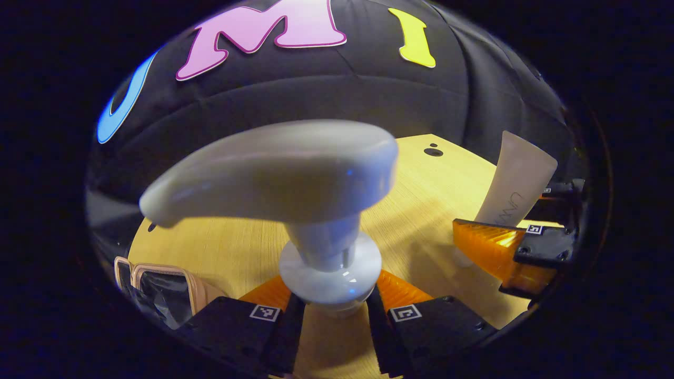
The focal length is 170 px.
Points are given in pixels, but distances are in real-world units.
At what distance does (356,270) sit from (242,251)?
0.226 metres

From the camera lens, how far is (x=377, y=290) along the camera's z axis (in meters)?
0.093

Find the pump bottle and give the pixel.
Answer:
(321, 221)

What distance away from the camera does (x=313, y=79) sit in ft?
0.931

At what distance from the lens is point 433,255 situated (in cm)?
18.2

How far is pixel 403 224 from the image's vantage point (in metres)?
0.235

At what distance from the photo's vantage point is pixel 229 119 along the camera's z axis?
282 millimetres

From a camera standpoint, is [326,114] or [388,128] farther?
[388,128]

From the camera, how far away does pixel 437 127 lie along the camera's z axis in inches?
19.33

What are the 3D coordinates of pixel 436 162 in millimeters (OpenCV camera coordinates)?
(233, -84, 365)

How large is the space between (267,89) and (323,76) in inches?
4.82

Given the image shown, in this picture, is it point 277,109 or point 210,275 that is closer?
point 210,275

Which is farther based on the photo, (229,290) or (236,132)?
(236,132)

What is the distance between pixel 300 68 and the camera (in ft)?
0.831

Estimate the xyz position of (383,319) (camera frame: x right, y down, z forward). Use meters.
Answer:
(0.022, 0.073, 0.061)

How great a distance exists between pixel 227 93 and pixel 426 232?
465mm

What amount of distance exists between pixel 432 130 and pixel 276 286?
0.630m

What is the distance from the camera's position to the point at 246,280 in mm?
182
